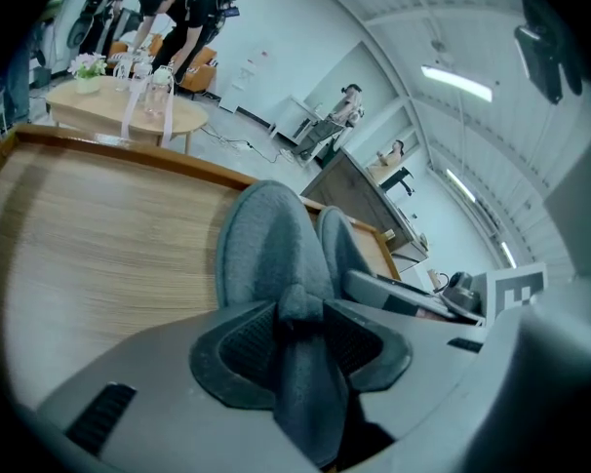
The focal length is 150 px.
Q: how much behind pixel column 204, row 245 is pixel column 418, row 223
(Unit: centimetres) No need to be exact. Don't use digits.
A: four hundred three centimetres
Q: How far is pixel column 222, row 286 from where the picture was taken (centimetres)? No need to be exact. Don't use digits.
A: ten centimetres
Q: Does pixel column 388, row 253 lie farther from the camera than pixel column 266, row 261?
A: yes
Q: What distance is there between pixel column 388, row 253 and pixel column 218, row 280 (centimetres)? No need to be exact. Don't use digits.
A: thirty-seven centimetres
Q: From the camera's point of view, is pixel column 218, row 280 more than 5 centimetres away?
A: yes
